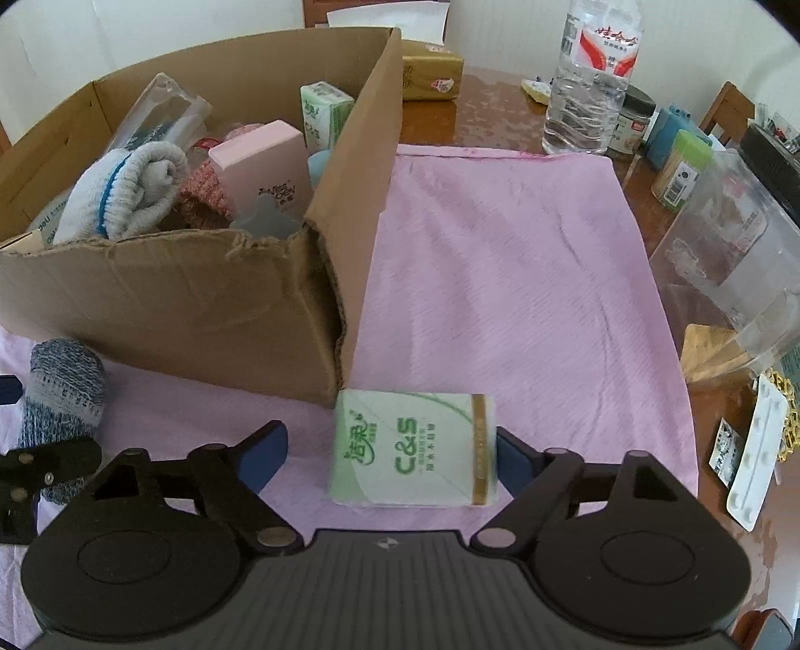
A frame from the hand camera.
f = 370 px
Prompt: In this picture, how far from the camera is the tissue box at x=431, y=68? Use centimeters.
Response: 30.4 cm

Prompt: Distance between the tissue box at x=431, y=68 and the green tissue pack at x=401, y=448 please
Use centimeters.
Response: 36.5 cm

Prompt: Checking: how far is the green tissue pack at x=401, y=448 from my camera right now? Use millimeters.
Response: 127 mm

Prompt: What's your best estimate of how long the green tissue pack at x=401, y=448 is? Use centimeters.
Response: 5.8 cm

